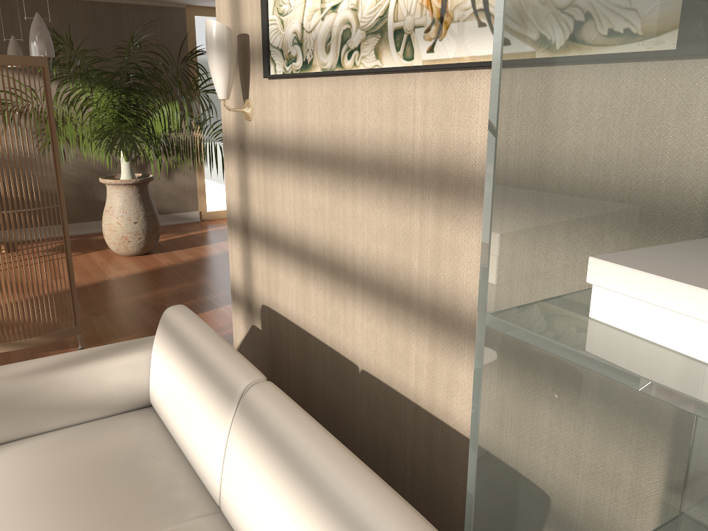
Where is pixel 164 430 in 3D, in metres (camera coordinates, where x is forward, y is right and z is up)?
(2.00, -0.62, -0.54)

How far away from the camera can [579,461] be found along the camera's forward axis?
1.94 ft

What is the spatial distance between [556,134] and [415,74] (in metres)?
1.07

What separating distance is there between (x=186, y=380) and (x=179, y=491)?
32 cm

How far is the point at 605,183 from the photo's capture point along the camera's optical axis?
20.3 inches

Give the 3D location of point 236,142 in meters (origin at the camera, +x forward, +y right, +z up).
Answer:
(2.48, -0.48, 0.50)

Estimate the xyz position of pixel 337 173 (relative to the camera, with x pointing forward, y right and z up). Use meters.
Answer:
(1.84, -0.05, 0.28)

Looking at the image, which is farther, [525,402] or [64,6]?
[64,6]

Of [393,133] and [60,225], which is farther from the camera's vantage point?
[60,225]

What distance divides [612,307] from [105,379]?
1.97m

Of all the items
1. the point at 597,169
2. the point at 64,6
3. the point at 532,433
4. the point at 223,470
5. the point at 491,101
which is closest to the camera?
the point at 491,101

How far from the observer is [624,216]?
0.54 meters

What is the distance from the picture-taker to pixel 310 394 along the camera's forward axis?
2.22m

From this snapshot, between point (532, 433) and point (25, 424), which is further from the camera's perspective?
point (25, 424)

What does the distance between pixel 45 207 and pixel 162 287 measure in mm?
1560

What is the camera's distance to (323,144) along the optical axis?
1.89 m

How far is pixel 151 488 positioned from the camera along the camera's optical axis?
1.70m

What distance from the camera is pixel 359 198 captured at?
1.76 meters

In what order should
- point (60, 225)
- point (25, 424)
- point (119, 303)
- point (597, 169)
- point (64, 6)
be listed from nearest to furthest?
point (597, 169), point (25, 424), point (119, 303), point (64, 6), point (60, 225)

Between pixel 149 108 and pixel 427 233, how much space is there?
4.79 meters

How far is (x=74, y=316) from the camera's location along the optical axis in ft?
11.7

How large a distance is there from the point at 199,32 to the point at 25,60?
13.4 ft

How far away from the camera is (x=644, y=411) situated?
64cm
